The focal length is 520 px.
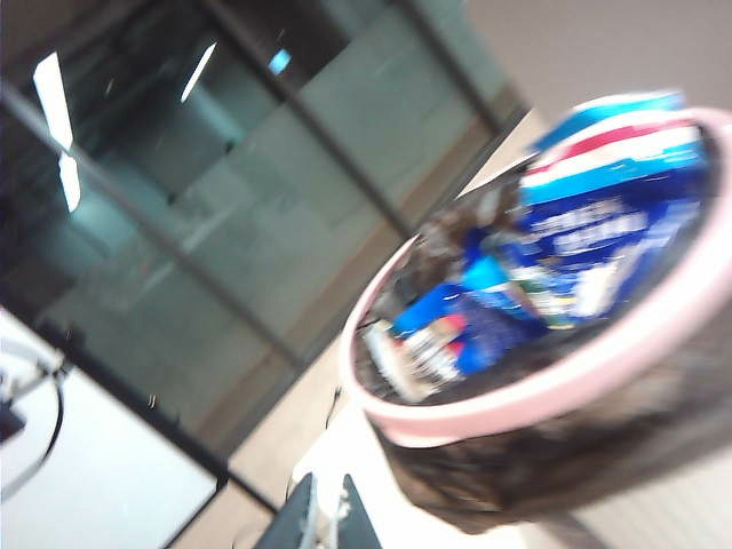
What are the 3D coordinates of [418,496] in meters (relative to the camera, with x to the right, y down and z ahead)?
(0.022, 0.110, 0.256)

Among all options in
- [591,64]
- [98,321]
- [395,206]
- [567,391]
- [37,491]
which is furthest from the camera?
[395,206]

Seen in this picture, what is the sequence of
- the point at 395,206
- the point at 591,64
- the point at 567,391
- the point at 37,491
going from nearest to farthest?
the point at 567,391 < the point at 591,64 < the point at 37,491 < the point at 395,206

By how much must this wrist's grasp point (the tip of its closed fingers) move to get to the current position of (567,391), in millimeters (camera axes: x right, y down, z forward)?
(82, 7, 100)

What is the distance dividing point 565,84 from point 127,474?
101.0 centimetres

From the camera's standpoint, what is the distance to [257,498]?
1.056 metres

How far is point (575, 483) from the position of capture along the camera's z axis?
203mm

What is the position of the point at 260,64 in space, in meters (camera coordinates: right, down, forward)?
(-0.625, -1.158, 2.903)

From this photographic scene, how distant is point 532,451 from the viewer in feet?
0.671

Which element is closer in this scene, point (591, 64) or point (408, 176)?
point (591, 64)

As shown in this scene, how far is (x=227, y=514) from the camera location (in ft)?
7.046

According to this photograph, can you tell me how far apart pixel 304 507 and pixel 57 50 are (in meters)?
3.274

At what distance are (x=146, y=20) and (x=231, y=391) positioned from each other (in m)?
2.073

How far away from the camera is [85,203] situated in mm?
2624

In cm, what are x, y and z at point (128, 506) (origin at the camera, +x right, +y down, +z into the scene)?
(-44.9, 42.9, 96.1)

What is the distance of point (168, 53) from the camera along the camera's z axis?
290.3 cm

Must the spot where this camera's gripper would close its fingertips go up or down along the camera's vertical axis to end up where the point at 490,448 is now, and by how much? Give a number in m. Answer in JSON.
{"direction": "down", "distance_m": 0.034}

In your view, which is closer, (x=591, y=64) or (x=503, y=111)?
(x=591, y=64)

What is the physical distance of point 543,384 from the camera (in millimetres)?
201

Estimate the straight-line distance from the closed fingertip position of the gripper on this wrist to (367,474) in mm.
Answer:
612

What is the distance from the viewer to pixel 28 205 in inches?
102.31

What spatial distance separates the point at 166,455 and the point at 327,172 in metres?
2.203

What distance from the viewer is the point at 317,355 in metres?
2.857

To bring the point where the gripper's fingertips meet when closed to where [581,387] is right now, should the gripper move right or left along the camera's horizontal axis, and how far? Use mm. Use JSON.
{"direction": "right", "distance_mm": 87}

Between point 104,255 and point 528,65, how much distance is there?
245.1cm

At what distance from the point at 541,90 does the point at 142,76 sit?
2640 mm

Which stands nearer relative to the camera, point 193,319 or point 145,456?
point 145,456
